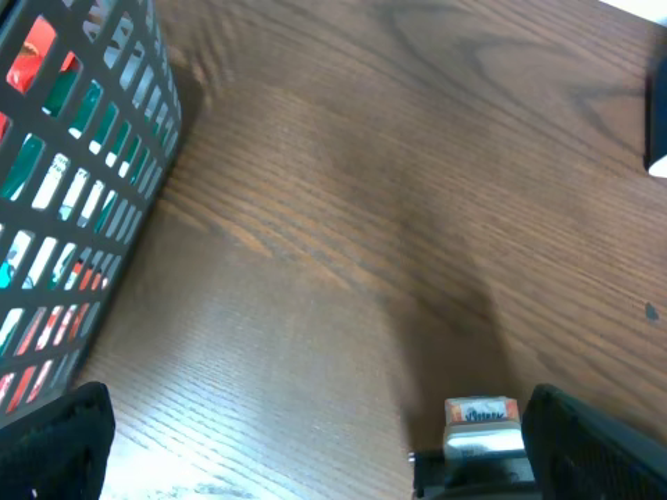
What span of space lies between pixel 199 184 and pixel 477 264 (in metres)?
0.25

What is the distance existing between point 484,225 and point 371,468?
0.748 ft

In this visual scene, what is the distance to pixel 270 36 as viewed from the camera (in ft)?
1.36

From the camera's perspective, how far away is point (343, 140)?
0.41 m

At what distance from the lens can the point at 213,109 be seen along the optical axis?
15.71 inches

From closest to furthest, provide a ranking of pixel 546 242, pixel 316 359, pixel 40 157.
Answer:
1. pixel 40 157
2. pixel 316 359
3. pixel 546 242

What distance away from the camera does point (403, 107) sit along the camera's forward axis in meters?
0.41

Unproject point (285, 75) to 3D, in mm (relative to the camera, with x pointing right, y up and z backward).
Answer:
(-44, 159, -409)

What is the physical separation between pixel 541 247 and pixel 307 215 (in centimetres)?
20.9

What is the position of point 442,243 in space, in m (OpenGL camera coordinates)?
(0.095, 0.005, -0.400)

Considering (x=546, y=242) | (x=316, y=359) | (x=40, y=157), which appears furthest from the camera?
(x=546, y=242)

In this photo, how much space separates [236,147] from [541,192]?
27.6cm

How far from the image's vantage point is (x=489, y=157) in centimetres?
41.5

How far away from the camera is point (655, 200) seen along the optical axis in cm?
42.2

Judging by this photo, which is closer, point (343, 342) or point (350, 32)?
point (343, 342)

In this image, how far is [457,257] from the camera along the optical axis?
1.309 feet

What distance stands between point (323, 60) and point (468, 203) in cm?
18.6

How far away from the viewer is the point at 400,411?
0.38 meters

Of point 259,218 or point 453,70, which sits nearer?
point 259,218

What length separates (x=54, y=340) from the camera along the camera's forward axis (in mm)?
278

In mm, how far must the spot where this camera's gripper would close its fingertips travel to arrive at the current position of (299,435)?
298

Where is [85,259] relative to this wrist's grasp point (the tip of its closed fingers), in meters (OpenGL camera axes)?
(-0.154, 0.028, -0.187)

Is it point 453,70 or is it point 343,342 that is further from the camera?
point 453,70

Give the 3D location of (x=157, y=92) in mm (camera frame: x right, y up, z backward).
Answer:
(-118, 105, -296)

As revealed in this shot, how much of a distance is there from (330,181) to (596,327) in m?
0.27

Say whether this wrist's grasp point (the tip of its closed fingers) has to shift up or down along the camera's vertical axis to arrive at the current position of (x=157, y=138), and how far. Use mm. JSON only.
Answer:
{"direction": "up", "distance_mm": 116}

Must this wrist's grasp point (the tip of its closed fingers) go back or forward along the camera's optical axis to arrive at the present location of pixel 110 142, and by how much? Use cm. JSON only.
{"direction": "forward", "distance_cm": 15.2}
